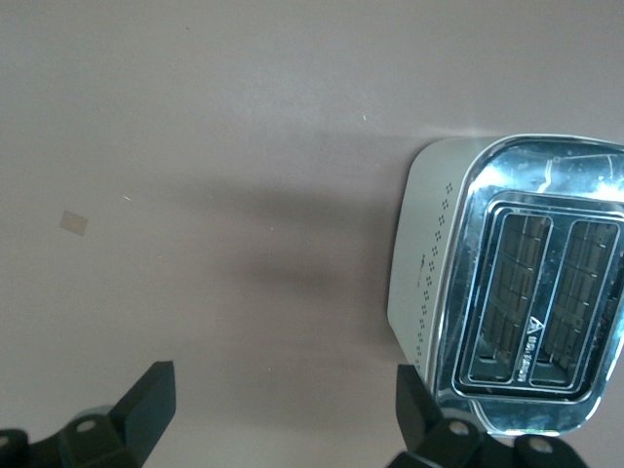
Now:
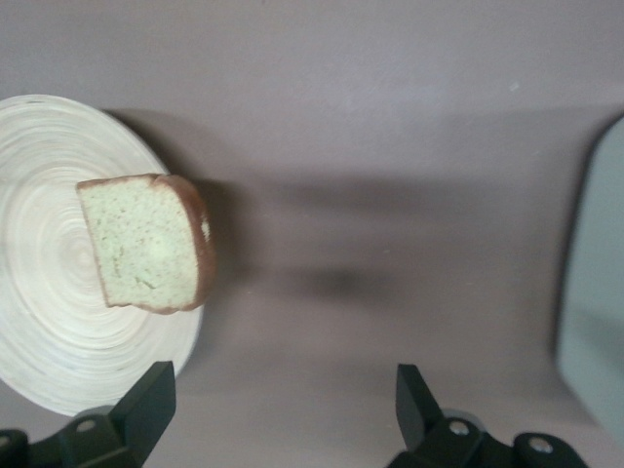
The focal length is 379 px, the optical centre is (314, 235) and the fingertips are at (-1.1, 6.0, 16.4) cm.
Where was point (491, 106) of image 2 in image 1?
[349, 129]
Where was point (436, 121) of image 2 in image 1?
[311, 135]
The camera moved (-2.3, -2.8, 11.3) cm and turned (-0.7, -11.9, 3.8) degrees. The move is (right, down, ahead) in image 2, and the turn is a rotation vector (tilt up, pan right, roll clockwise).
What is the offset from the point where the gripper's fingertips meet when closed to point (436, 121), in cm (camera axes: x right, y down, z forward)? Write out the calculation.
In image 1: (311, 135)
Lens distortion: small
Corrected for the turn = (311, 135) rotated by (0.7, 11.9, -3.8) degrees = (384, 126)
Parallax in x = 384 - 436 = -52 px
Pixels from centre = 384 - 314 = 70 px
Depth = (focal length * move right - pixels from centre * move ahead) / parallax = (379 * (-2.3) - 70 * 11.3) / (-52) = (-871.7 - 791) / (-52) = -1662.7 / (-52) = 32.0 cm
Right of the camera = (x - centre x) * depth / focal length = (436 - 314) * 32.0 / 379 = 10.3 cm
Down from the camera = (y - centre y) * depth / focal length = (121 - 235) * 32.0 / 379 = -9.6 cm
From the fingertips = (right, down, depth) - fingertips = (10.3, -9.6, 32.0) - (-1.1, 6.0, 16.4) = (11.4, -15.6, 15.6) cm
Would closing now pinch that exact spot? no
